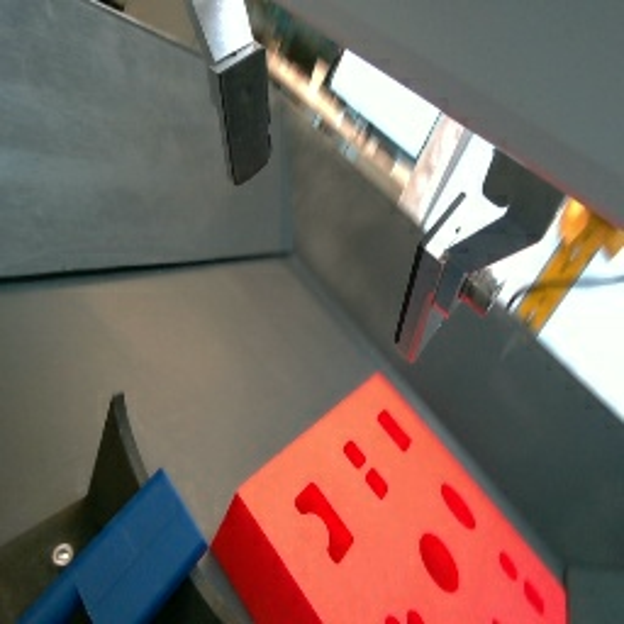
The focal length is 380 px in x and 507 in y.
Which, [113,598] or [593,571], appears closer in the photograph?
[113,598]

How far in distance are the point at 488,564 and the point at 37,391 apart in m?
0.369

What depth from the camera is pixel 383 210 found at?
570 mm

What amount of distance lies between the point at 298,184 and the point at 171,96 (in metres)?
0.233

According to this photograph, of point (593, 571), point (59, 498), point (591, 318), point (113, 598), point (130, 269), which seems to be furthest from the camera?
point (591, 318)

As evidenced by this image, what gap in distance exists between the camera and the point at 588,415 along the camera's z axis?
0.457 m

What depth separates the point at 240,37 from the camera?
0.454 ft

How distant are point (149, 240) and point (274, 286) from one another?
0.180 metres

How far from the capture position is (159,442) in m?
0.293

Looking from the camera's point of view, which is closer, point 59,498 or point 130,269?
point 59,498

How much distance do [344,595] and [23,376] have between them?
24.8cm

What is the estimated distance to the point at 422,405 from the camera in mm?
542

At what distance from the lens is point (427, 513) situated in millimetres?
320

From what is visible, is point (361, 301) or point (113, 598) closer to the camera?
point (113, 598)

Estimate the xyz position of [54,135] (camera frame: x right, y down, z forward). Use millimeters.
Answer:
(-229, -121, 345)

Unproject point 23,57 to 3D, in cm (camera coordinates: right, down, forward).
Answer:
(-24.7, -16.8, 33.1)

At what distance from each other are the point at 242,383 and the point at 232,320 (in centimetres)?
7.8

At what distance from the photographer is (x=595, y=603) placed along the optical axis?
1.347 ft

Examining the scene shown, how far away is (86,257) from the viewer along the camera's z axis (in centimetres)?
35.9

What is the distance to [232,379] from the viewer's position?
380 mm

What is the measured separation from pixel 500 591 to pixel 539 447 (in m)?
0.225

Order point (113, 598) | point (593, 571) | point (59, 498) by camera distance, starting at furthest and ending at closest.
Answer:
point (593, 571)
point (59, 498)
point (113, 598)

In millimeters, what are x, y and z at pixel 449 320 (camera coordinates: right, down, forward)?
(203, 9, 531)
